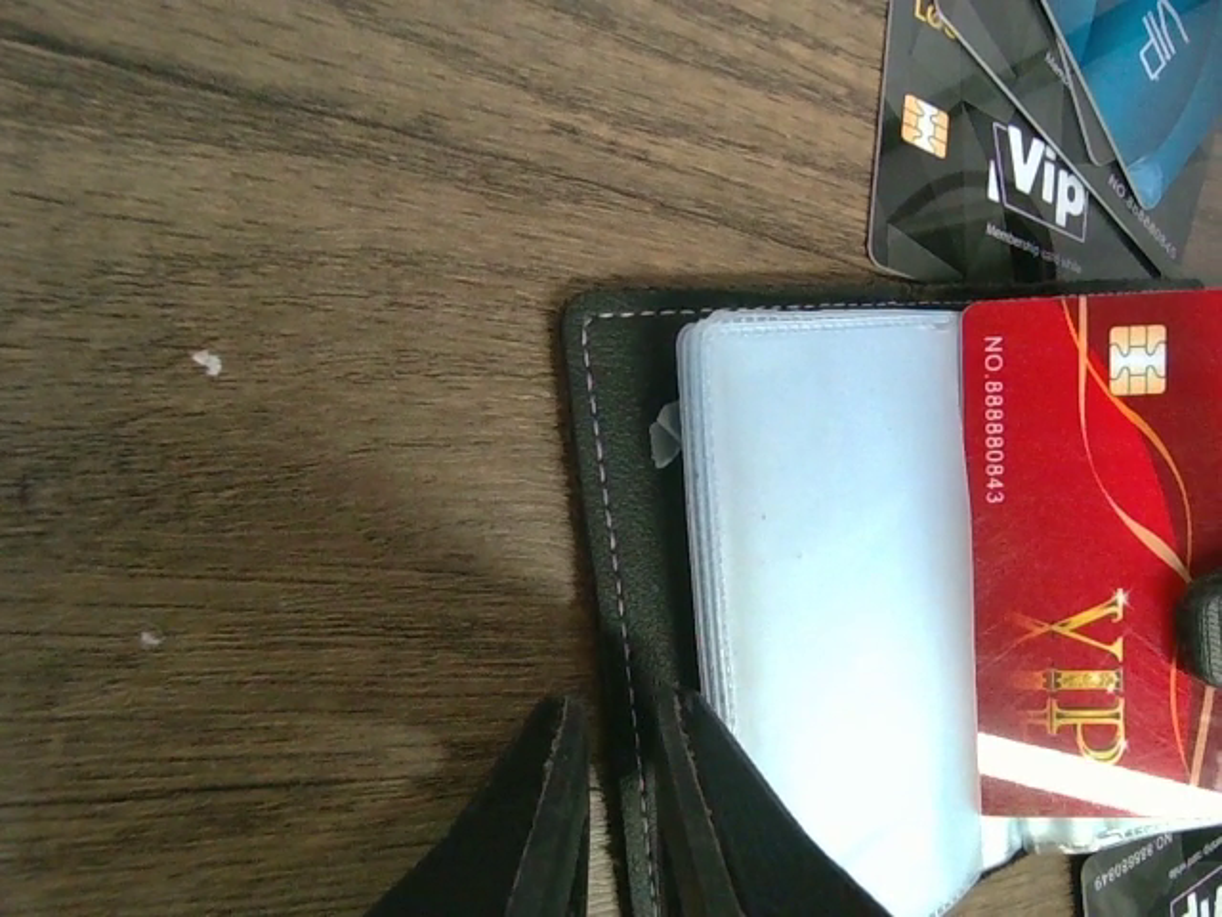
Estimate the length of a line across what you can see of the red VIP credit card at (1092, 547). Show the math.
Physical size ≈ 8.6 cm
Edge pixels: (1092, 295), (1092, 816)
Size in the image = 816 − 295 = 521 px
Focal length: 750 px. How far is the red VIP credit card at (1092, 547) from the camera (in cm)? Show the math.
Depth = focal length × physical size ÷ size in the image = 750 × 8.6 ÷ 521 = 12.4 cm
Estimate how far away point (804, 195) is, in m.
0.118
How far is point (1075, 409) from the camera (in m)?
0.118
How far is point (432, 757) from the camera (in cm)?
9.0
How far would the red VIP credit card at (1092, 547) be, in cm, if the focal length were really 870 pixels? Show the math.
Depth = focal length × physical size ÷ size in the image = 870 × 8.6 ÷ 521 = 14.4 cm
